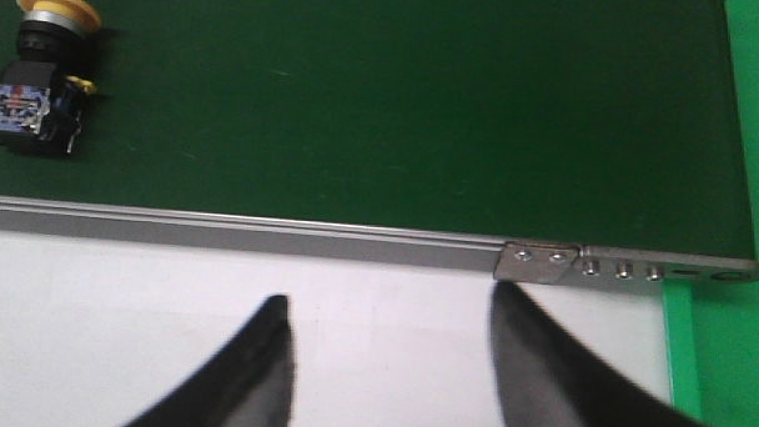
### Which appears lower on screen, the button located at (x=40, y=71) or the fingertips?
The fingertips are lower in the photo.

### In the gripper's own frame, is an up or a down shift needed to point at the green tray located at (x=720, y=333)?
Shift down.

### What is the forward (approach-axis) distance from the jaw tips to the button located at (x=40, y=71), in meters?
0.194m forward.

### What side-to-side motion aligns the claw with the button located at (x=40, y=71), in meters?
0.169m to the left or so.

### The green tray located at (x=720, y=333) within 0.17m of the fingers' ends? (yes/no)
no

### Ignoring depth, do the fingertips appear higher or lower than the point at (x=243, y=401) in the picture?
In the picture, the fingertips appear higher than the point at (x=243, y=401).

